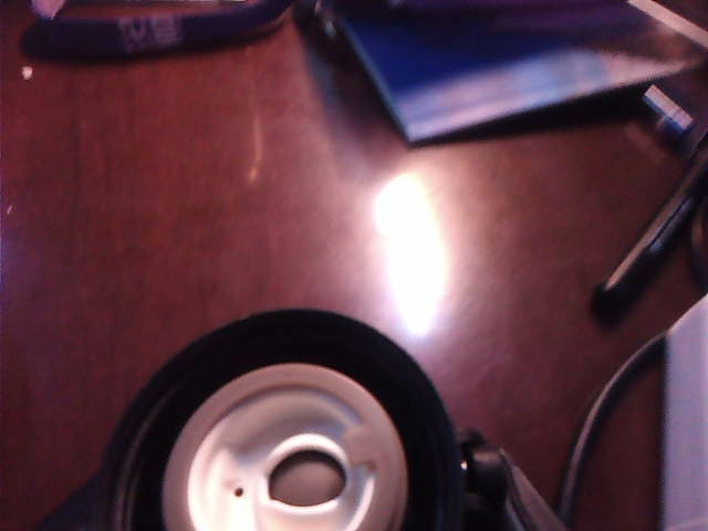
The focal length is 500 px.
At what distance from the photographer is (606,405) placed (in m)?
0.14

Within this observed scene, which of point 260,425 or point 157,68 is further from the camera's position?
point 157,68

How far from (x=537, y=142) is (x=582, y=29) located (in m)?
0.07

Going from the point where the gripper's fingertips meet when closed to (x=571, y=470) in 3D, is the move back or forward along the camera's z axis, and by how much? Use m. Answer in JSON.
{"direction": "forward", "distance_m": 0.032}

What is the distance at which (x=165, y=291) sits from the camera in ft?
0.50

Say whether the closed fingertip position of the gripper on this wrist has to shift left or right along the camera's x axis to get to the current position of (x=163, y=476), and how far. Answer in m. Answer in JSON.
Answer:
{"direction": "left", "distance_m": 0.025}

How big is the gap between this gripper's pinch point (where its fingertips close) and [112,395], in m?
0.07

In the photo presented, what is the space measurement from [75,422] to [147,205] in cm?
7.6

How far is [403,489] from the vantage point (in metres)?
0.08

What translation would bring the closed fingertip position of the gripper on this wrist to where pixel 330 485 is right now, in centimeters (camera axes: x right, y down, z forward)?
(0.4, 0.1, -0.8)

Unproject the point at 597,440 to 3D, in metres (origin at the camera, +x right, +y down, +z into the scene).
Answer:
(0.062, 0.047, 0.133)

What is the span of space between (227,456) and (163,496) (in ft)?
0.04

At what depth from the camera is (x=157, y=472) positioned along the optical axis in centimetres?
8.6

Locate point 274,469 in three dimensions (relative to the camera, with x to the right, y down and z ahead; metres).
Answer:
(-0.015, 0.036, 0.089)

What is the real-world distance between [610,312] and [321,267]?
0.09m

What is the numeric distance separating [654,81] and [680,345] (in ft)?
0.46

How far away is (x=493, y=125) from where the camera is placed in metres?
0.21

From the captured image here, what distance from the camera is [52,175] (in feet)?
0.59

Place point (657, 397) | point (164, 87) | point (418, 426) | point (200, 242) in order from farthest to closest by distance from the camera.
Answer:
point (164, 87), point (200, 242), point (657, 397), point (418, 426)

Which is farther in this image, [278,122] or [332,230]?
[278,122]

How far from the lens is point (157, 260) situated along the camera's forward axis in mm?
159

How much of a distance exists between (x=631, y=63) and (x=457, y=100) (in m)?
0.08

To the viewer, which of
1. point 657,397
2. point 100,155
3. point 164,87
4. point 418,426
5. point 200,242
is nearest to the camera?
point 418,426

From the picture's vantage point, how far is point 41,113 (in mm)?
199

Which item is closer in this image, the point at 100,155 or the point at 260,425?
the point at 260,425

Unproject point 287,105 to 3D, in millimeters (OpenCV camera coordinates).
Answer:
(-31, -67, 213)

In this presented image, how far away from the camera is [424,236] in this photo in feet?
0.57
